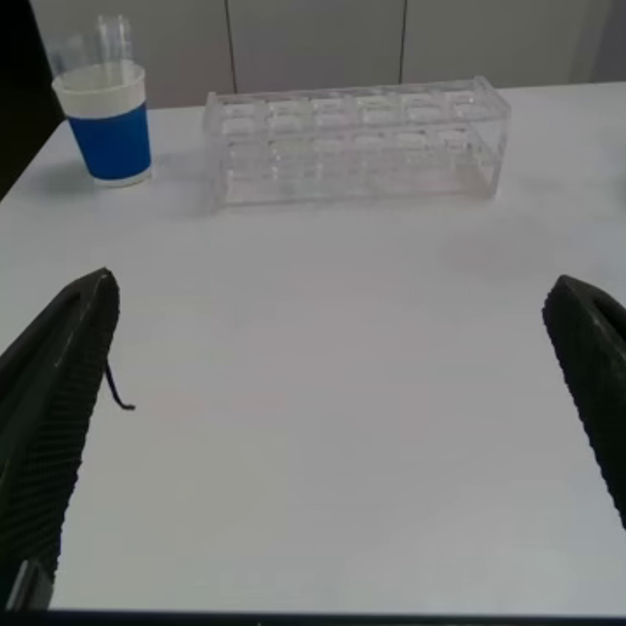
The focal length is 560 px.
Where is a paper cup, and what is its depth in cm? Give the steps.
Pixel: (101, 89)
Edges: (97, 65), (107, 184)
Apparent size = sqrt((107 - 97)**2 + (184 - 65)**2) = 119 px
Physical size ~ 10.2 cm
Distance from the camera = focal length * physical size / apparent size = 560 * 10.2 / 119 = 48.0 cm
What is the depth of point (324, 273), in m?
0.402
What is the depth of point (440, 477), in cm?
27.4
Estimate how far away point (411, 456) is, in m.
0.284
